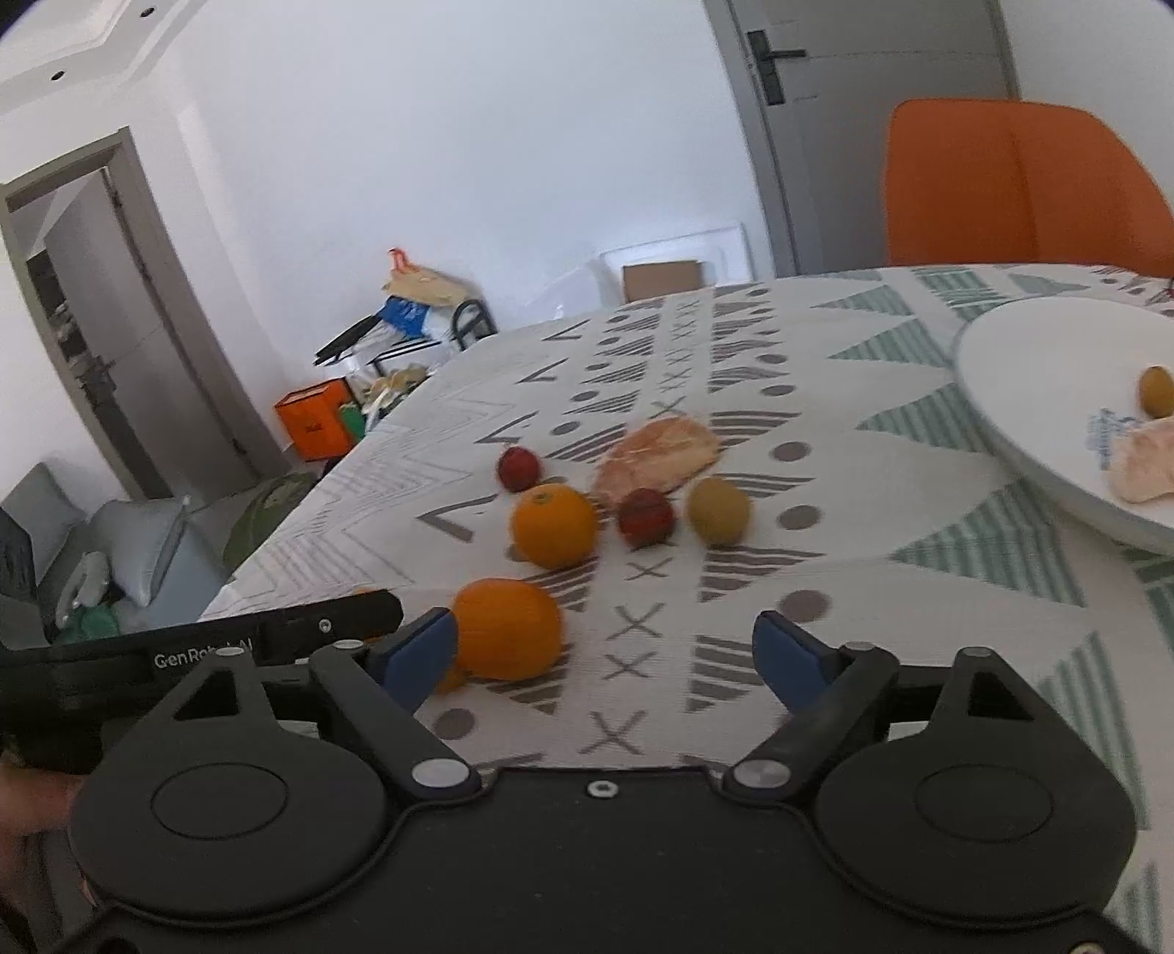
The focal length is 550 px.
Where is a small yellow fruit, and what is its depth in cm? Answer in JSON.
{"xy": [719, 508], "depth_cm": 21.4}
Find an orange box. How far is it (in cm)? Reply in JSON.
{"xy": [307, 412], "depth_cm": 221.7}
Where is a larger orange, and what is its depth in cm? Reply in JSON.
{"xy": [507, 621], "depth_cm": 18.2}
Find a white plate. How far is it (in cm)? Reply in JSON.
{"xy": [1041, 365], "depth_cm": 21.5}
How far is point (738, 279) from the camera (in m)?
1.56
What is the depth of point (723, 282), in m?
1.57
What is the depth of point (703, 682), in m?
0.17
